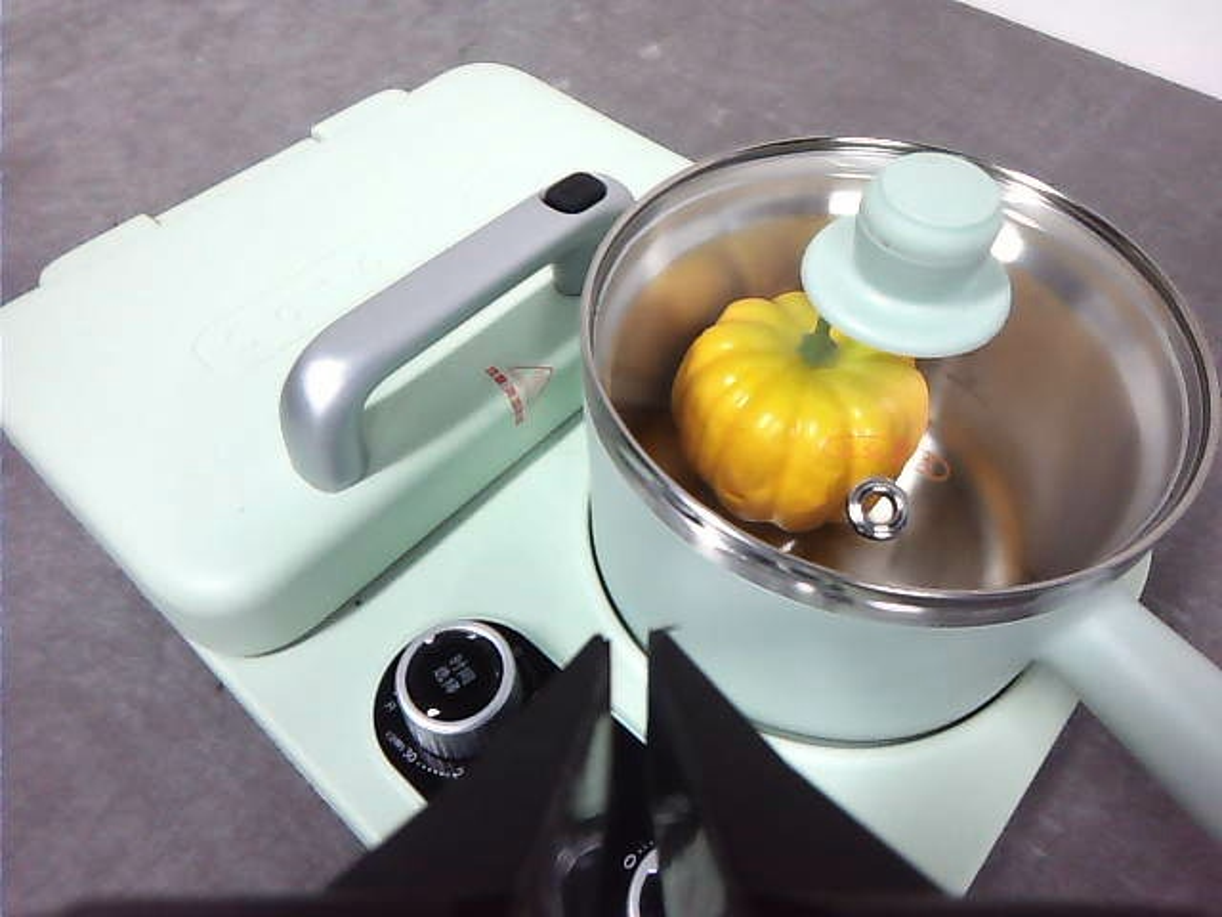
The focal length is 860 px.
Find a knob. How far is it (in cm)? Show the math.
Location: (455, 673)
Opposite edges: (402, 709), (516, 671)
Apparent size = sqrt((516 - 402)^2 + (709 - 671)^2) = 120 px
Actual size ≈ 3.1 cm
Distance = focal length * actual size / apparent size = 860 * 3.1 / 120 = 22.2 cm
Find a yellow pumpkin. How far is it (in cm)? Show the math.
Location: (791, 411)
Opposite edges: (686, 353), (885, 474)
Apparent size = sqrt((885 - 686)^2 + (474 - 353)^2) = 233 px
Actual size ≈ 7.3 cm
Distance = focal length * actual size / apparent size = 860 * 7.3 / 233 = 26.9 cm
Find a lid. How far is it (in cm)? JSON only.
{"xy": [1062, 447], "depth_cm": 25.5}
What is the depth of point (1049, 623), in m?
0.195
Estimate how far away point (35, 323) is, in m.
0.295
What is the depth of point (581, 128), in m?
0.368
